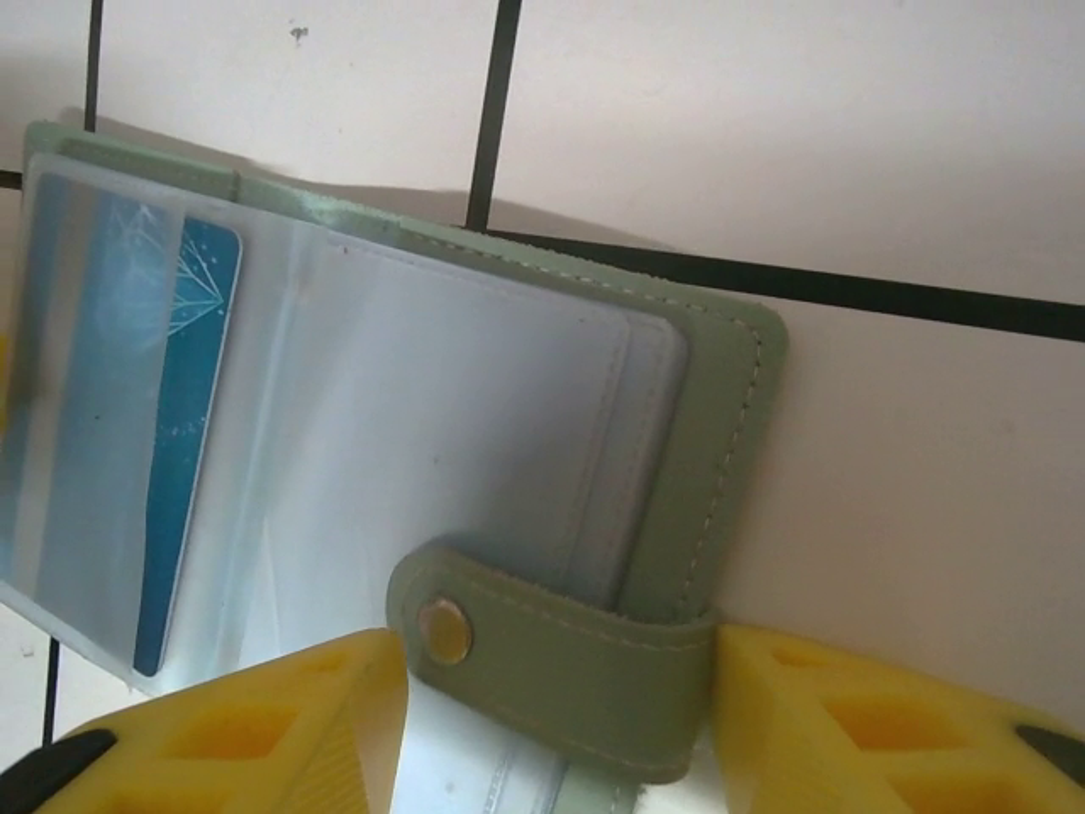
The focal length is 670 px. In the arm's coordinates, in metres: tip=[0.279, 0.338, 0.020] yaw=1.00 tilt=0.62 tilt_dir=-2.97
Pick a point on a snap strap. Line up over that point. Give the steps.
Snap strap: pixel (560, 652)
Spot straight below the gripper: (556, 661)
Error right in the picture ≈ 0.003 m
Error up in the picture ≈ 0.003 m
Picture right, in the arm's axes = (cos(yaw), sin(yaw)) = (cos(1.00), sin(1.00)) = (0.540, 0.841)
Picture up, in the arm's axes = (-sin(yaw), cos(yaw)) = (-0.841, 0.540)
Move = error right × picture right + error up × picture up = 0.003 × (0.540, 0.841) + 0.003 × (-0.841, 0.540) = (-0.001, 0.004) m
Goal = tip + move = (0.279, 0.338) + (-0.001, 0.004) = (0.278, 0.342) m
Distance to move = √((-0.001)² + 0.004²) = 0.004 m
Already lined up (within 0.02 m)? 0.004 < 0.02, so yes
